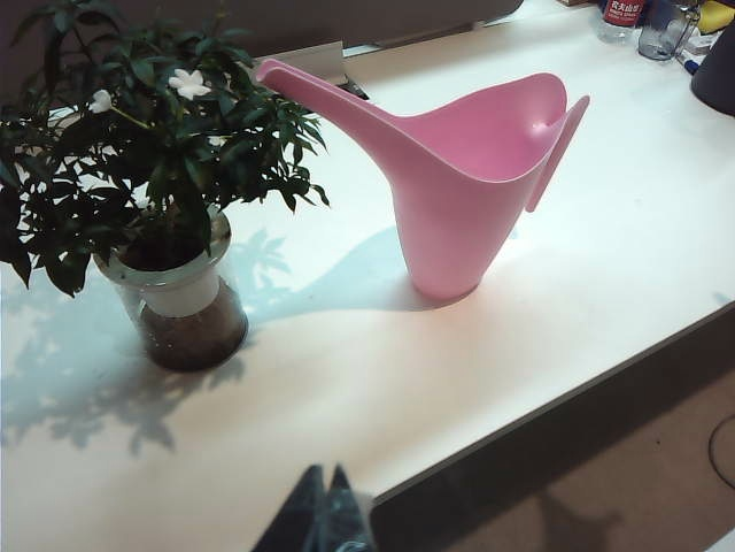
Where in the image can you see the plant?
(160, 194)

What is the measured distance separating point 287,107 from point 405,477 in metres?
0.321

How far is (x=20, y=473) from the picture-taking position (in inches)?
17.57

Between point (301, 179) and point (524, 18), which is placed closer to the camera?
point (301, 179)

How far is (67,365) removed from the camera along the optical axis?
517 millimetres

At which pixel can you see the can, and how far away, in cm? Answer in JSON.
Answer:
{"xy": [459, 194], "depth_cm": 43.7}

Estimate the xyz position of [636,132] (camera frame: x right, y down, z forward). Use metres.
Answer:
(0.414, -0.230, 0.836)

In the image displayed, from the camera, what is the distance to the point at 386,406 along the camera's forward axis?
50.2 cm

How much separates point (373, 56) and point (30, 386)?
2.498ft

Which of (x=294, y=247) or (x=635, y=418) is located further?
(x=635, y=418)

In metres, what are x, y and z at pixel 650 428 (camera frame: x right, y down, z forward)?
(0.632, 0.349, 1.213)

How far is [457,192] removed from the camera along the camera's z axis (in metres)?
0.434

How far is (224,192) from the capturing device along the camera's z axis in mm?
330

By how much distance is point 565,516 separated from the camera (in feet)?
3.514

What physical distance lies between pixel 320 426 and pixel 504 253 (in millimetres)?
312

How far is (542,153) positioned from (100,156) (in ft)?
1.234

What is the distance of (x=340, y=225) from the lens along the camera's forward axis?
0.665 meters

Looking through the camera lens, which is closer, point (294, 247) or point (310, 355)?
point (310, 355)

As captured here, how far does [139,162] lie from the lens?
0.301 metres
